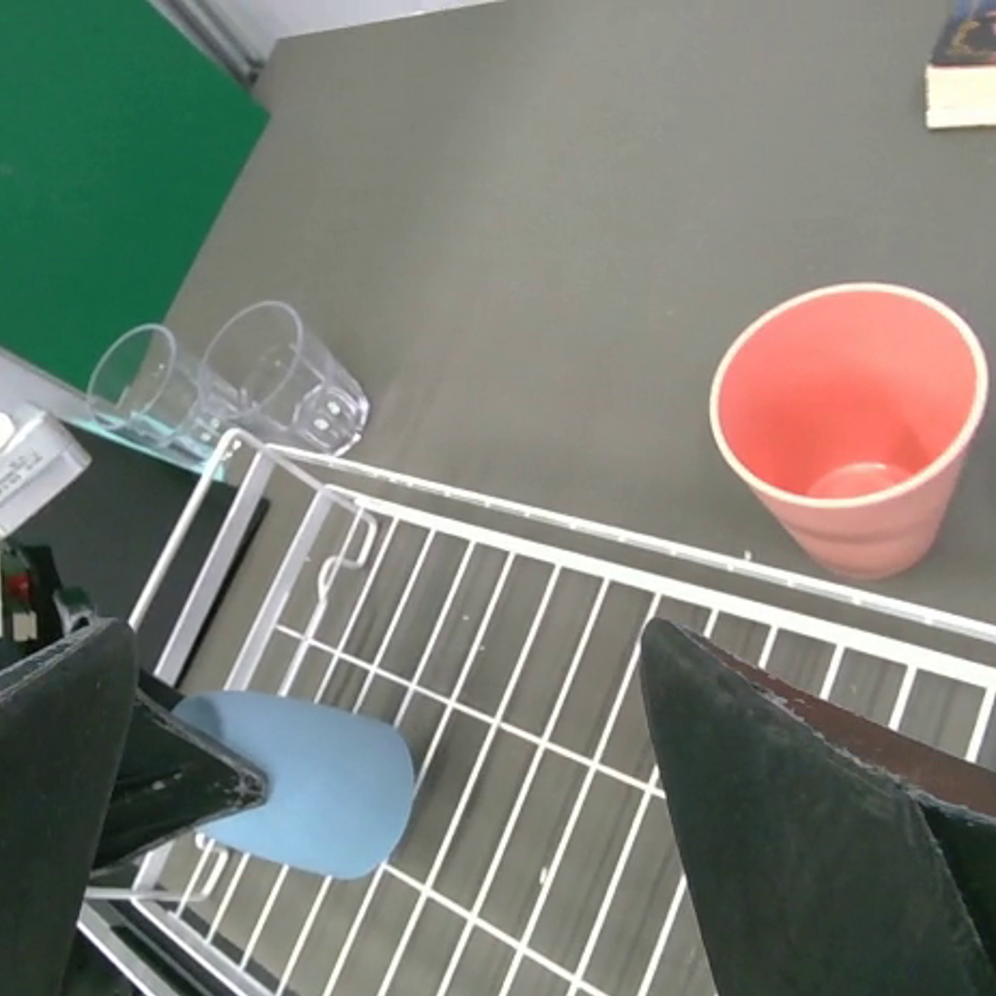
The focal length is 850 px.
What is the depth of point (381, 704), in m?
0.492
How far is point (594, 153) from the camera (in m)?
0.560
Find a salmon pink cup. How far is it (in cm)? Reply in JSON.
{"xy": [846, 422], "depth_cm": 37.5}
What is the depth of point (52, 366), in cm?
69.9
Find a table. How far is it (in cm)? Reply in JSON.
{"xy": [584, 194], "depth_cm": 55.3}
